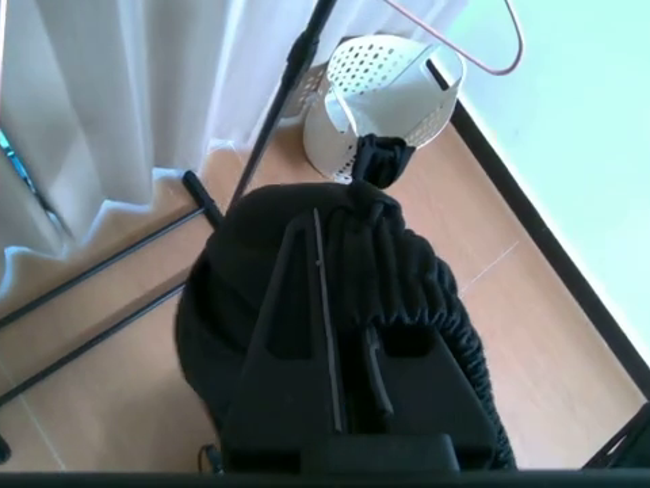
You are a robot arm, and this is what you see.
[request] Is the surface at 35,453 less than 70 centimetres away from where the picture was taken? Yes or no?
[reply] no
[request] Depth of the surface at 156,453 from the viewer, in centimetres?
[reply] 109.0
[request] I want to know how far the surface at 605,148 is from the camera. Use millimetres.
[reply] 1386
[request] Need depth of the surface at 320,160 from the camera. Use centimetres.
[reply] 140.6
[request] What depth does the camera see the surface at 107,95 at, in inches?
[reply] 29.0
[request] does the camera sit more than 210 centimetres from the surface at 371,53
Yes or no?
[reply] no
